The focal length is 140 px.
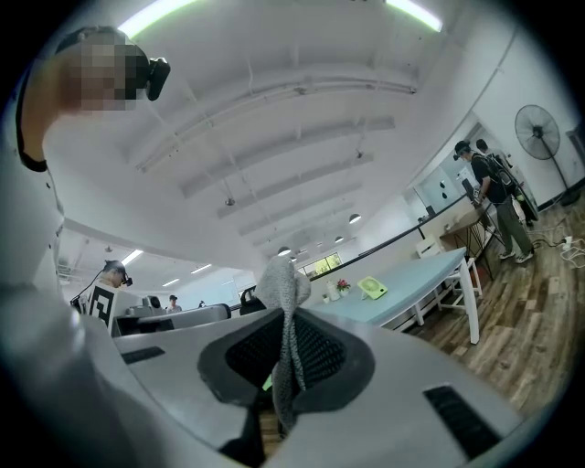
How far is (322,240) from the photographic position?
7.422 metres

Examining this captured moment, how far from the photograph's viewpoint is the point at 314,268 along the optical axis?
7.145m

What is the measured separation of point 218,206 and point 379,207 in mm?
5974

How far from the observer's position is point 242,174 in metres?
2.923

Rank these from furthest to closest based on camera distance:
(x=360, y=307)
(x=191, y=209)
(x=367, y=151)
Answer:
1. (x=367, y=151)
2. (x=191, y=209)
3. (x=360, y=307)

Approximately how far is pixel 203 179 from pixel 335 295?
3.221 metres

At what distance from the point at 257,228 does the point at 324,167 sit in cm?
325.8

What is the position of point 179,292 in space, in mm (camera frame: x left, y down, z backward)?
(5101, 2450, -4998)

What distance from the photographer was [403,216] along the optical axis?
417.3 cm

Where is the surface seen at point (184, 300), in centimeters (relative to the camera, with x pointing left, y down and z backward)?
(474.9, 274.0, -485.3)

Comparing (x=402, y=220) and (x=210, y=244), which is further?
(x=402, y=220)

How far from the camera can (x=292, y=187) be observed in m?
4.039

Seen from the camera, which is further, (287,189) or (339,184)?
(339,184)

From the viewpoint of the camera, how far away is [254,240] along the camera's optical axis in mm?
5967

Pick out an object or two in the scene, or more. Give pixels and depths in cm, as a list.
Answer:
- grey cloth (281, 292): 10.7 cm

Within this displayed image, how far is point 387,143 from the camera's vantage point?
340.8cm

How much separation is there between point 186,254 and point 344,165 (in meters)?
4.976

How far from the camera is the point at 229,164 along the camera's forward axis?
2574 millimetres
